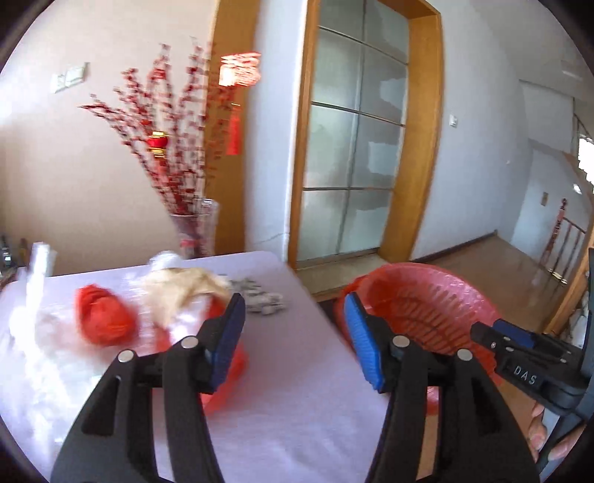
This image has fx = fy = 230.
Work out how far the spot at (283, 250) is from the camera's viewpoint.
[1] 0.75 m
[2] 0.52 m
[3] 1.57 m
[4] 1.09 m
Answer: [4]
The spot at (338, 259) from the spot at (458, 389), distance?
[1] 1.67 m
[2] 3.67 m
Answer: [1]
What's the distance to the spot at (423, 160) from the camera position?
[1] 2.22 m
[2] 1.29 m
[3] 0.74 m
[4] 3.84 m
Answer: [2]
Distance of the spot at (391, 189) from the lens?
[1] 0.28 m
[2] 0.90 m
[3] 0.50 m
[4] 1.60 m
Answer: [4]
